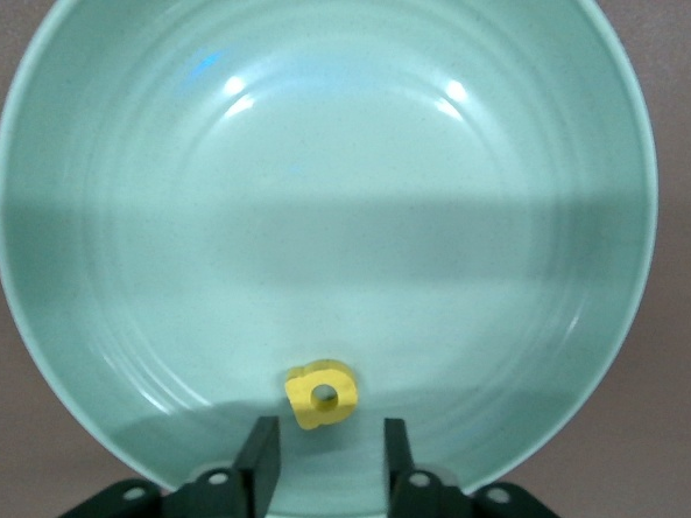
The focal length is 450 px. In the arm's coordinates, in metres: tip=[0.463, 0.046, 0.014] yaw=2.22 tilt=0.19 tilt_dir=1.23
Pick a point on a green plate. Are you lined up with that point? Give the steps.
Green plate: at (128, 233)
Going straight down, the gripper lands at: (331, 425)
Error right in the image ~ -0.063 m
Error up in the image ~ 0.078 m
Image right, in the arm's axes = (cos(yaw), sin(yaw)) = (cos(2.22), sin(2.22)) = (-0.605, 0.797)
Image up, in the arm's axes = (-sin(yaw), cos(yaw)) = (-0.797, -0.605)
Move = error right * image right + error up * image up = -0.063 * (-0.605, 0.797) + 0.078 * (-0.797, -0.605) = (-0.024, -0.097) m
Goal = tip + move = (0.463, 0.046) + (-0.024, -0.097) = (0.439, -0.051) m
Length of the move = sqrt((-0.024)**2 + (-0.097)**2) = 0.100 m
Lined up (within 0.02 m)? 0.100 >= 0.02, so no
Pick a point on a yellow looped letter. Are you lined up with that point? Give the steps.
Yellow looped letter: at (322, 396)
Going straight down, the gripper lands at: (331, 425)
Error right in the image ~ -0.003 m
Error up in the image ~ 0.012 m
Image right, in the arm's axes = (cos(yaw), sin(yaw)) = (cos(2.22), sin(2.22)) = (-0.605, 0.797)
Image up, in the arm's axes = (-sin(yaw), cos(yaw)) = (-0.797, -0.605)
Move = error right * image right + error up * image up = -0.003 * (-0.605, 0.797) + 0.012 * (-0.797, -0.605) = (-0.008, -0.010) m
Goal = tip + move = (0.463, 0.046) + (-0.008, -0.010) = (0.455, 0.036) m
Length of the move = sqrt((-0.008)**2 + (-0.010)**2) = 0.013 m
Lined up (within 0.02 m)? 0.013 < 0.02, so yes
